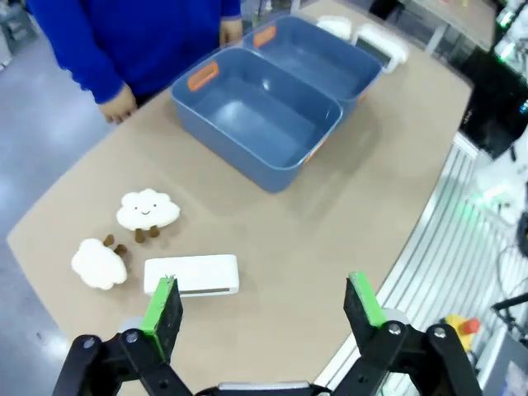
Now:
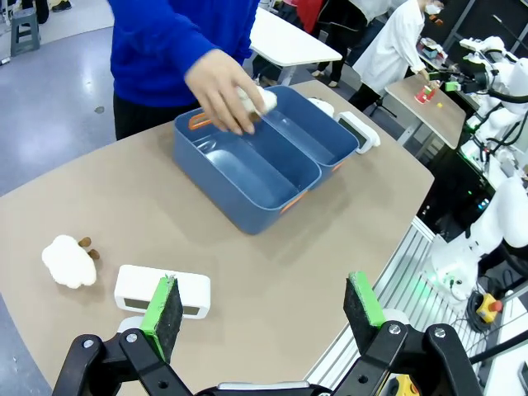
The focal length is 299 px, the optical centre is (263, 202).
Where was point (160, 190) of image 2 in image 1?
[174, 165]
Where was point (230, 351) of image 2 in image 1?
[268, 321]
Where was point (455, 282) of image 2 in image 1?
[503, 205]
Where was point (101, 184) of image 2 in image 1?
[114, 173]
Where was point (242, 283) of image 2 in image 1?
[272, 247]
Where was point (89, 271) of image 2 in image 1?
[118, 269]
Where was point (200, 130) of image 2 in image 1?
[204, 87]
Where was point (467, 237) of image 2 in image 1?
[513, 159]
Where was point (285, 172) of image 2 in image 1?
[304, 113]
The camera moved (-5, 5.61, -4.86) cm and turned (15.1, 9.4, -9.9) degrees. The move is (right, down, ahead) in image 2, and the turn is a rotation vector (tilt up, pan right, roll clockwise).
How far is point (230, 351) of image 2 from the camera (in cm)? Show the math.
Match in image 1: (268, 321)
Lens distortion: too large to triangulate
Depth ≈ 42.1 cm
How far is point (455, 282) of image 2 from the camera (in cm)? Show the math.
Match in image 1: (503, 205)
Lens distortion: too large to triangulate
Depth ≈ 82.5 cm
